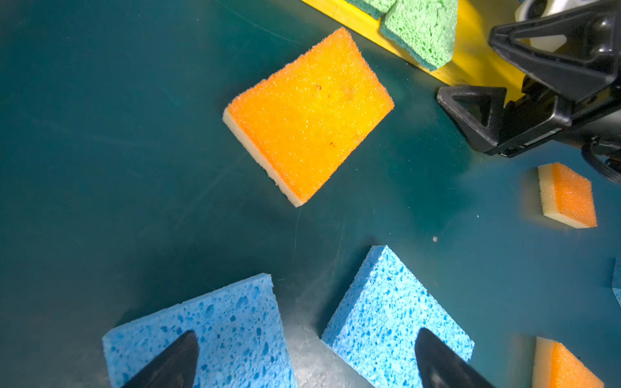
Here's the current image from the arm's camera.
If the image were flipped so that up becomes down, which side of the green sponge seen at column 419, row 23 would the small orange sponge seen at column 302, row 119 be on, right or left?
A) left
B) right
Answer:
A
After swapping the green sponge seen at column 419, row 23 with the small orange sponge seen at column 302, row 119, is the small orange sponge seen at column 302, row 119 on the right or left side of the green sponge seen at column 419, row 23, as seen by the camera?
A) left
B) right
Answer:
B
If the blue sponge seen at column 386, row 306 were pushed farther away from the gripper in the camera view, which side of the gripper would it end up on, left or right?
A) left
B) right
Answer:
B
